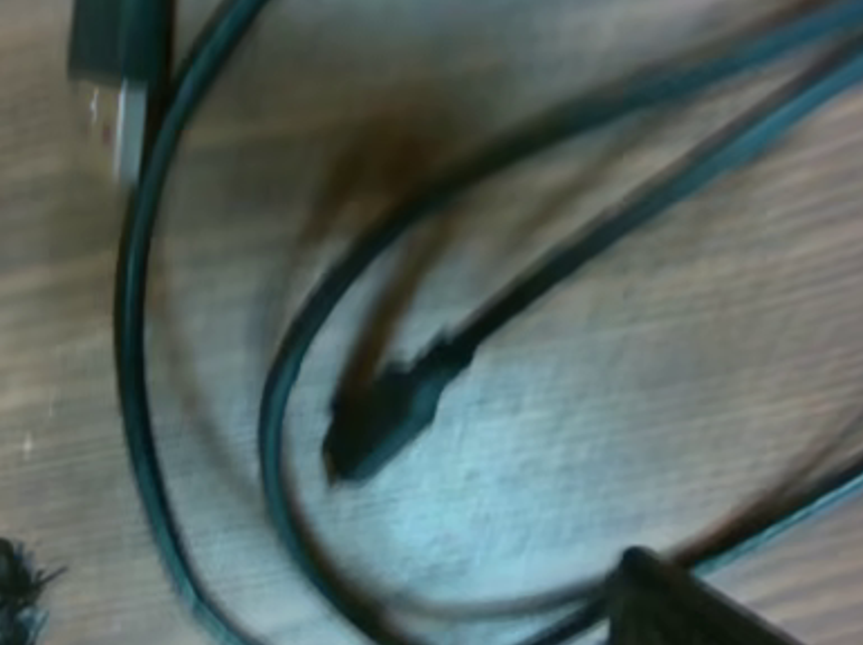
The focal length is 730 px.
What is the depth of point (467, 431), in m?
0.13
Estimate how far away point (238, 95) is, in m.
0.11
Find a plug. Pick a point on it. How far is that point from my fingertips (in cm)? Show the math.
Where the fingertips would meet: pixel (328, 581), depth: about 9.5 cm
Plug: pixel (124, 3), depth: about 10.1 cm
Forward = object depth - fingertip depth = 10.1 - 9.5 = 0.6 cm
Right of the fingertips: about -2.9 cm
Down from the fingertips: about -7.8 cm
Total distance = sqrt(forward^2 + right^2 + down^2) = sqrt(0.6^2 + (-2.9)^2 + (-7.8)^2) = 8.3 cm
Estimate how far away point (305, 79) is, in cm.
11.2
